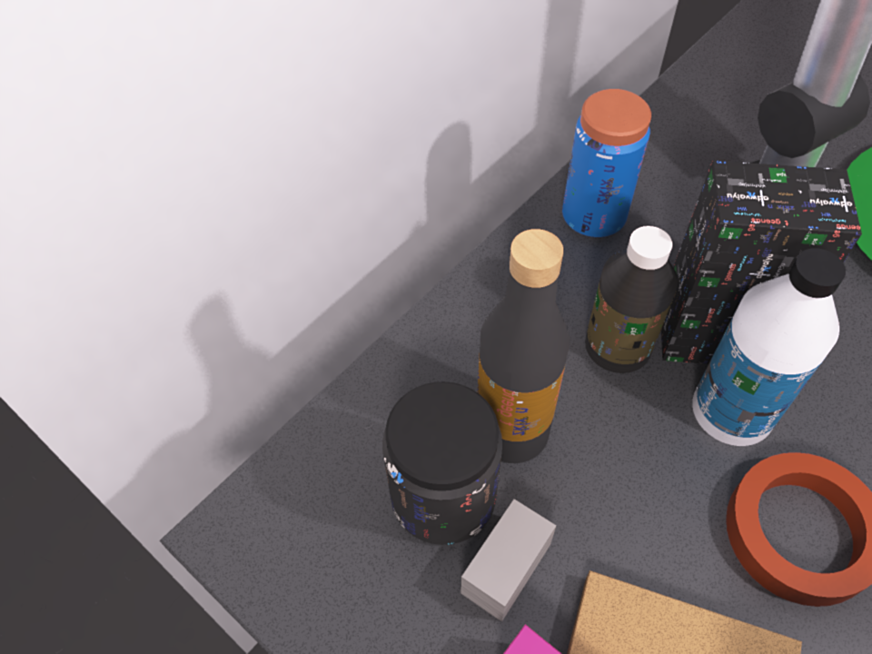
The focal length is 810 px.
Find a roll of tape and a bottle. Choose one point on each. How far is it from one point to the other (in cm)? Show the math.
Roll of tape: at (775, 565), depth ≈ 57.1 cm
Bottle: at (632, 302), depth ≈ 60.7 cm
Gap across the image ≈ 20.7 cm
Depth gap = 60.7 - 57.1 = 3.6 cm
Straight-line distance = √(gap across the image² + depth gap²) = √(20.7² + 3.6²) = 21.0 cm
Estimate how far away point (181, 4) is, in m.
0.536
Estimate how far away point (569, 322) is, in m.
0.717
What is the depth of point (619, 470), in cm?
63.8
